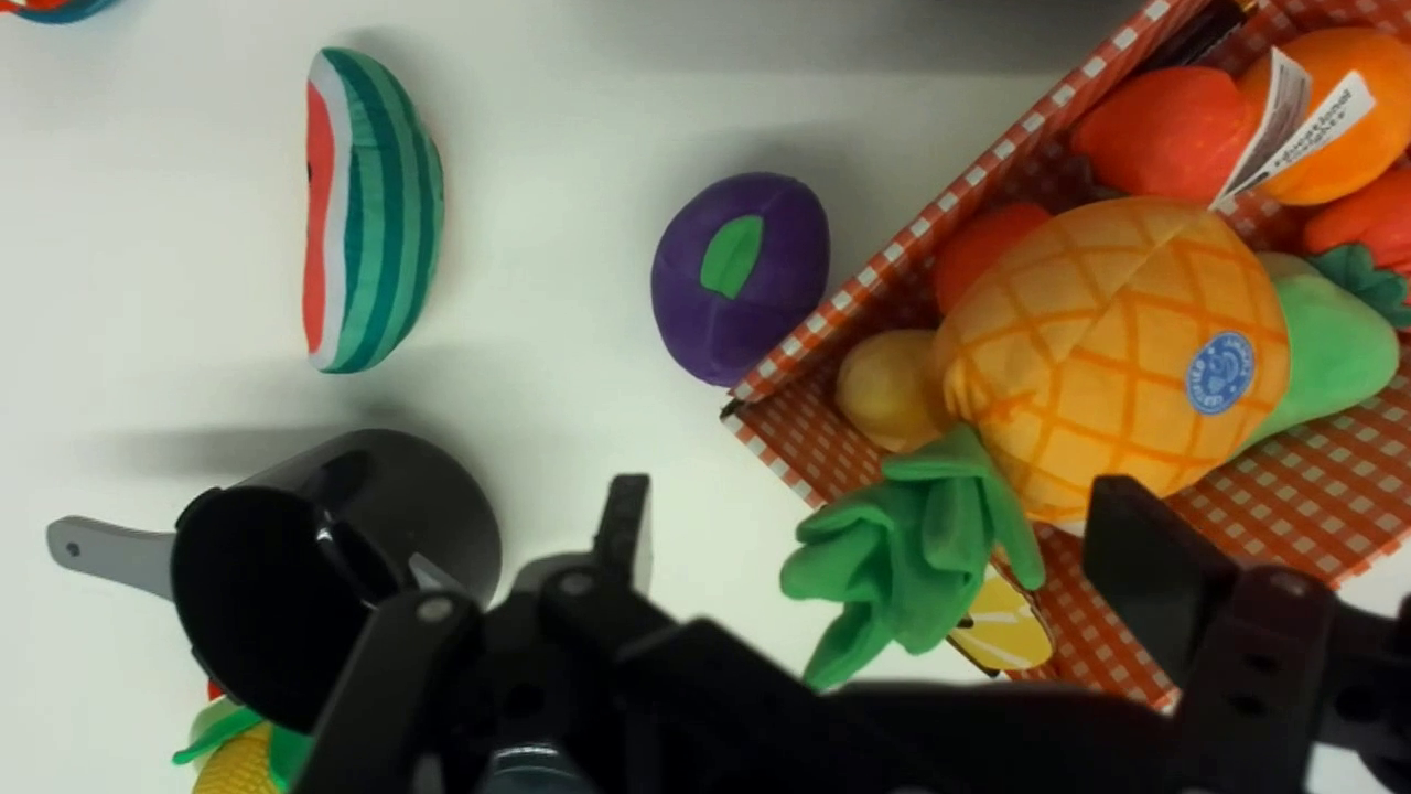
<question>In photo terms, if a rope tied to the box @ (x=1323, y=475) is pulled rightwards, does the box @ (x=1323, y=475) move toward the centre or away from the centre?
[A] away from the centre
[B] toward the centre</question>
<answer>A</answer>
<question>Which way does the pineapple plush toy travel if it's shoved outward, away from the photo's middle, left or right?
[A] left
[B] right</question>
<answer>B</answer>
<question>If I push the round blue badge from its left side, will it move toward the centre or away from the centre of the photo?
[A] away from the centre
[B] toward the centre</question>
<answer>A</answer>
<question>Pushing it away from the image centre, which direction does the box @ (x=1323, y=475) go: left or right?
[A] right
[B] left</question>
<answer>A</answer>
